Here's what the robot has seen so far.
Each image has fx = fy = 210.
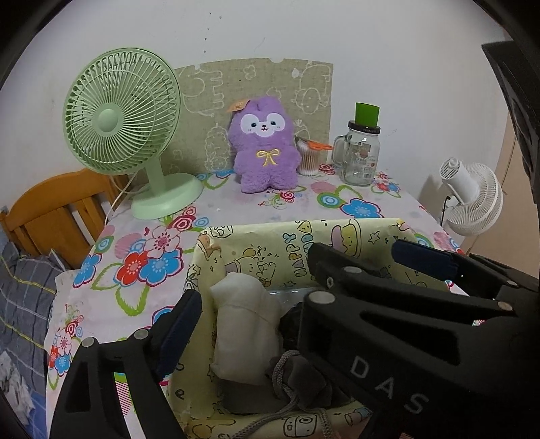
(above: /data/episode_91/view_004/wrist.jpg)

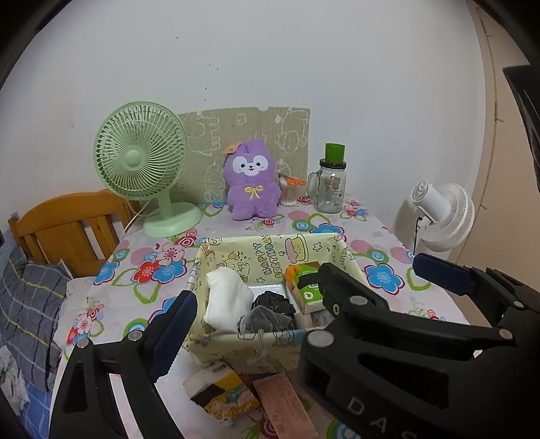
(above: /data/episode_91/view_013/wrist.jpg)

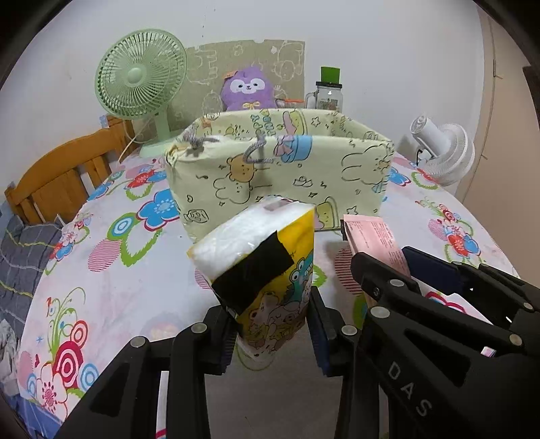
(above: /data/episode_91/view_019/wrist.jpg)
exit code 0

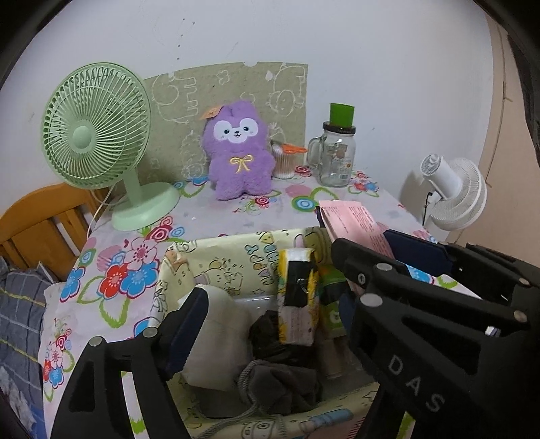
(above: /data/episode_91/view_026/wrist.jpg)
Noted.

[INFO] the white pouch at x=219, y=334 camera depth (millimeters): 146
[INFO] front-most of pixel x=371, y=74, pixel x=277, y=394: pixel x=277, y=394
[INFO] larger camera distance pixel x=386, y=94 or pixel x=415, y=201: pixel x=415, y=201
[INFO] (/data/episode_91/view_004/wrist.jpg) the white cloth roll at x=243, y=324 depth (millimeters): 138
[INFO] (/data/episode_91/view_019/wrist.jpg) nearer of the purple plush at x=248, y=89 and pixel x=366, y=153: pixel x=366, y=153
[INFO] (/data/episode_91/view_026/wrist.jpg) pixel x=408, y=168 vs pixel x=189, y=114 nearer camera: pixel x=189, y=114
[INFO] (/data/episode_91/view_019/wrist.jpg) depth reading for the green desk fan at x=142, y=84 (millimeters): 269
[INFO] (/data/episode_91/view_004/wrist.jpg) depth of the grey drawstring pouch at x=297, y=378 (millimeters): 96
